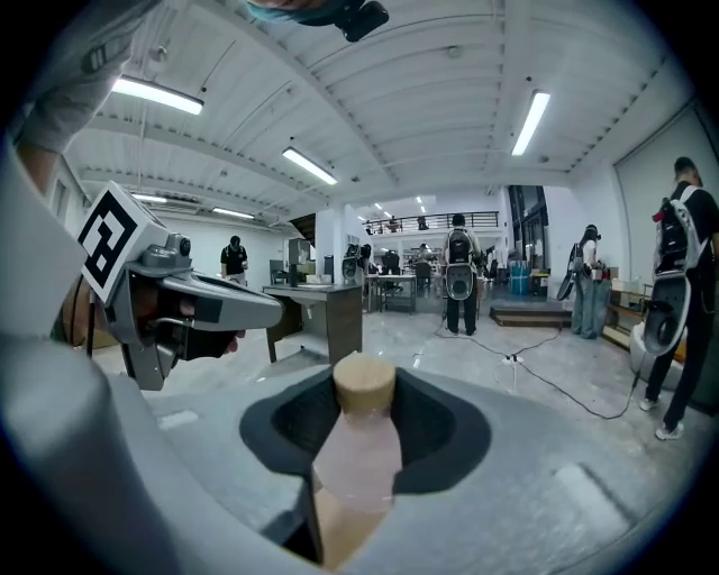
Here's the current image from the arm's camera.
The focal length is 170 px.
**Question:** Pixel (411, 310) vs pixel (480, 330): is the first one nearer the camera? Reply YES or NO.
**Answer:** NO

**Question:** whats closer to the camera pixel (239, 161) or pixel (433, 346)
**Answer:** pixel (433, 346)

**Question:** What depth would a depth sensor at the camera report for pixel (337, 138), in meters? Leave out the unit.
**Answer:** 2.20

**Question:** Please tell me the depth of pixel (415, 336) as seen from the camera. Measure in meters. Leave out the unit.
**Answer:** 2.32

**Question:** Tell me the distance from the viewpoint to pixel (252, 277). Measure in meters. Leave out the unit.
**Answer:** 5.59

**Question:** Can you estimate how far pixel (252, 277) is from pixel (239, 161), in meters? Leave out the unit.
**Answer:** 4.33

